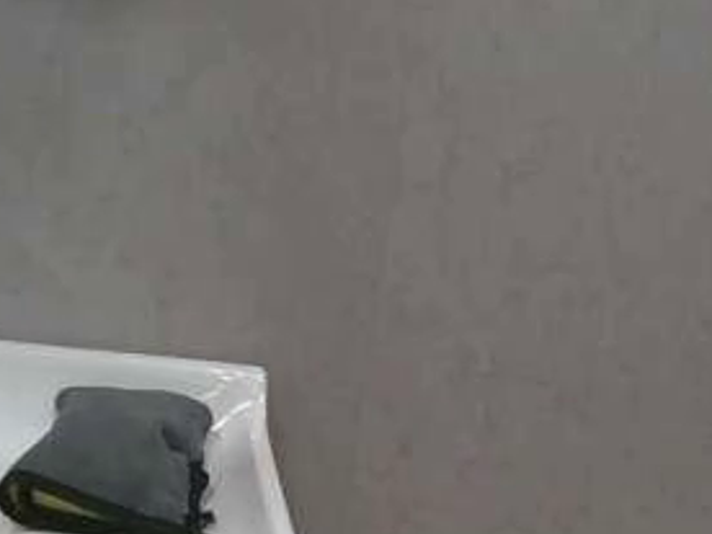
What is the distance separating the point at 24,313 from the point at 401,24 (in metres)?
0.336

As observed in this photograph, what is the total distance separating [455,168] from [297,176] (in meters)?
0.118

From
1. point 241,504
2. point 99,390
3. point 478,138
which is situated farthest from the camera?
point 478,138

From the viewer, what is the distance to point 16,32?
69.9 cm

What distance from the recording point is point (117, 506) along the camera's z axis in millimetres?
565

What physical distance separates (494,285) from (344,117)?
17.1 cm

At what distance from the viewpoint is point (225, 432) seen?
0.689 m

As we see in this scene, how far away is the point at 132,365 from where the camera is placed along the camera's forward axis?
725 millimetres

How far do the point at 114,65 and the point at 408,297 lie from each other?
265 millimetres

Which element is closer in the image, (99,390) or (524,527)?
(99,390)

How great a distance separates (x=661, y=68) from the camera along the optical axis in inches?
30.76

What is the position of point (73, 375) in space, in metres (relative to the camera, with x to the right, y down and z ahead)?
(-0.197, 0.077, 0.710)

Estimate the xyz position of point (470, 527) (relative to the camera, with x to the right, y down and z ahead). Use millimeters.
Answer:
(95, 216, 815)

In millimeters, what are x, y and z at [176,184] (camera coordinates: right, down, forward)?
(-126, -56, 733)

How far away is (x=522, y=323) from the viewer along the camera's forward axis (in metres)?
0.795

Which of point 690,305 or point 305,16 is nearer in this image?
point 305,16

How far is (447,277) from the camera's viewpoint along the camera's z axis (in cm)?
77.9

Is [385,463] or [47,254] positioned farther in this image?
[385,463]

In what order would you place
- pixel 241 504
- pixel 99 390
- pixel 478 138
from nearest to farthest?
pixel 241 504 → pixel 99 390 → pixel 478 138

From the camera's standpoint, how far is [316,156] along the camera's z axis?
748 mm

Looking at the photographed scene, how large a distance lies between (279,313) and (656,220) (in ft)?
1.001

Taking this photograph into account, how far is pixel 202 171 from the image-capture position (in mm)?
735

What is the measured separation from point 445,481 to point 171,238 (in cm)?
28.8
